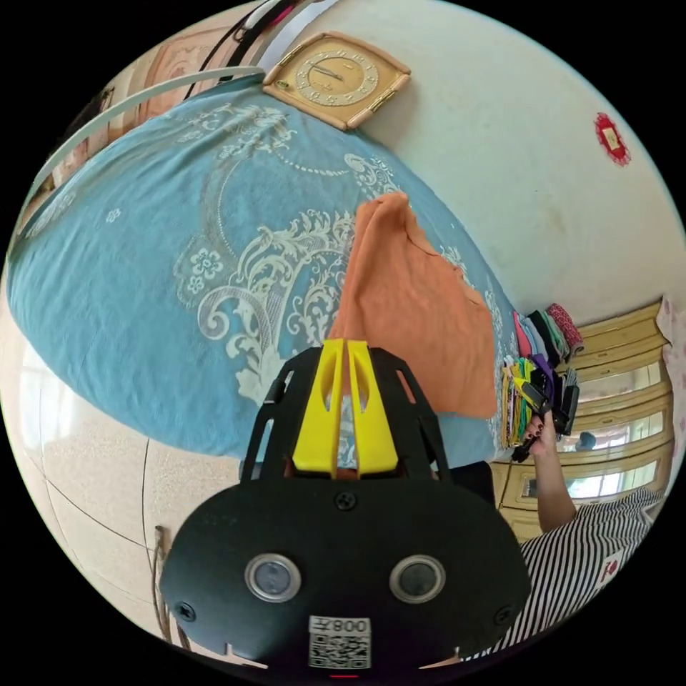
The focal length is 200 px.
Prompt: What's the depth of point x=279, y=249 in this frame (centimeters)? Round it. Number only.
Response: 27

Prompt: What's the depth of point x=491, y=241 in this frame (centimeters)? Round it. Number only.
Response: 88

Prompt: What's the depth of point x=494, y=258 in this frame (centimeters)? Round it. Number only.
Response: 97

